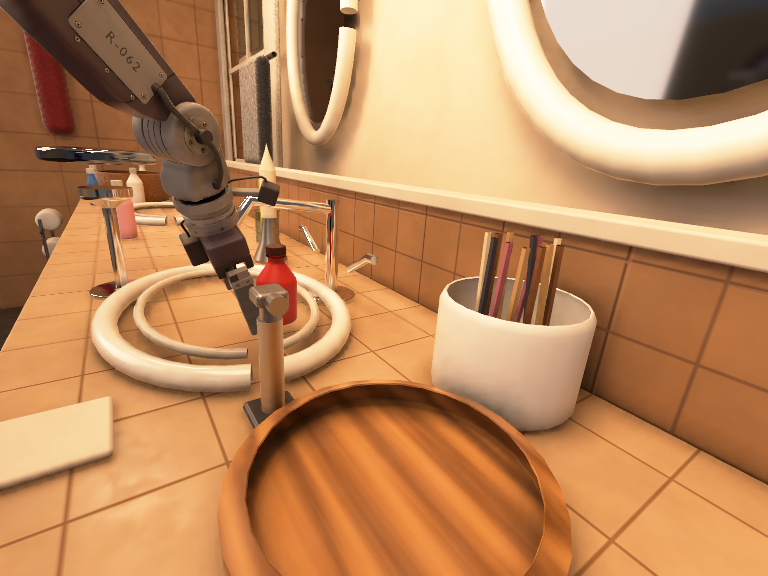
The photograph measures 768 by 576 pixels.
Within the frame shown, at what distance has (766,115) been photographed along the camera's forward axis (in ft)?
1.89

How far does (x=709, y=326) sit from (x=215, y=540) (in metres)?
0.55

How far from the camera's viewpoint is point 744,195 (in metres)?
0.69

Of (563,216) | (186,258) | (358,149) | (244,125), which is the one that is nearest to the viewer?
(563,216)

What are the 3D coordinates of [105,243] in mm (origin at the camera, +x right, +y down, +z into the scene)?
(-893, -143, 1203)

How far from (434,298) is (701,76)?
0.62m

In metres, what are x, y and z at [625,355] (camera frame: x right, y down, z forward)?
(0.323, 0.090, 0.503)

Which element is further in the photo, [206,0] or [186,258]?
[206,0]

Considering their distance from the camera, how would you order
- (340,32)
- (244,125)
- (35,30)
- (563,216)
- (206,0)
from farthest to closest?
(206,0) → (244,125) → (340,32) → (563,216) → (35,30)

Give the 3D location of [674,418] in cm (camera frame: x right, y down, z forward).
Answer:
(36.0, 16.2, 46.5)

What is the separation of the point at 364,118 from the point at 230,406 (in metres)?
1.51

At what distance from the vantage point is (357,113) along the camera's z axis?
171.5cm

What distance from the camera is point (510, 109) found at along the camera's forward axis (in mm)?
1066

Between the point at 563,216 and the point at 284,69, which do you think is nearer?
the point at 563,216

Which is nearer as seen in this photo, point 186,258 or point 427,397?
point 427,397

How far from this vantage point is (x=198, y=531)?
1.033 feet

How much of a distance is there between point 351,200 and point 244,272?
61.2cm

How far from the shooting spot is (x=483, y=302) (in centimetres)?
49.7

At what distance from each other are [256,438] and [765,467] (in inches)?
21.08

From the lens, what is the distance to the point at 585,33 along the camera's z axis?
2.643ft

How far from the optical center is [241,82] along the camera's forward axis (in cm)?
186.9

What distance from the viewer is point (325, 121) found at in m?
1.74

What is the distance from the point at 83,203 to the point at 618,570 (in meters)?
2.51
